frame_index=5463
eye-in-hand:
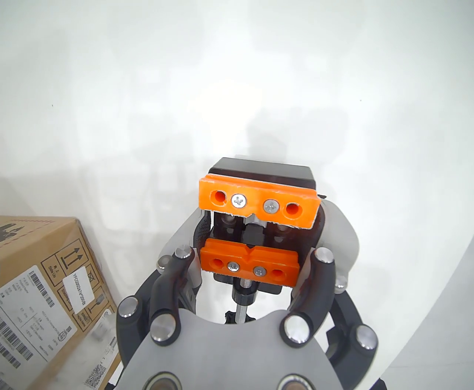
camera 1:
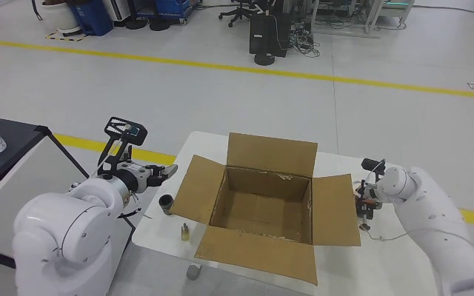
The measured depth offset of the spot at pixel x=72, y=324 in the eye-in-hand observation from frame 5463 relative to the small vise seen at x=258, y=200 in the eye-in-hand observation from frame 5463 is 0.12 m.
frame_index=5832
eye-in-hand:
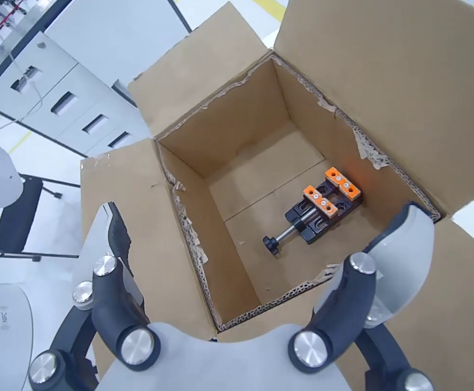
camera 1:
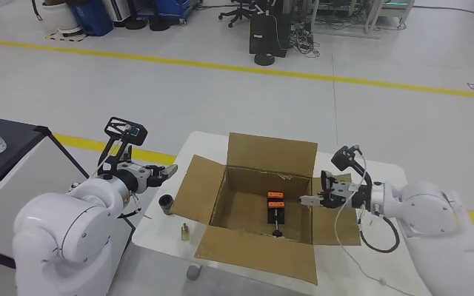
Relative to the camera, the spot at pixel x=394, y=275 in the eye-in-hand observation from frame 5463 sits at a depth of 0.18 m.
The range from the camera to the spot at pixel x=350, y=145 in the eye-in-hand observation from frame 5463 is 0.14 m.
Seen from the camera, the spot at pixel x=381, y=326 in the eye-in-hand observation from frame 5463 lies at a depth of 0.21 m.
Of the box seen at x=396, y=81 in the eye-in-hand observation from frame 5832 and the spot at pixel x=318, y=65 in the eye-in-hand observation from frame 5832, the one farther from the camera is the spot at pixel x=318, y=65 in the eye-in-hand observation from frame 5832.
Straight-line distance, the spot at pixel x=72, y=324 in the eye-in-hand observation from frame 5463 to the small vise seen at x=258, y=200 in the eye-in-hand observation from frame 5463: 0.28 m.
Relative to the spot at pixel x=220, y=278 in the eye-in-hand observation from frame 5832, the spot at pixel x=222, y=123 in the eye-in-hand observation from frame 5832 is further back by 0.11 m.
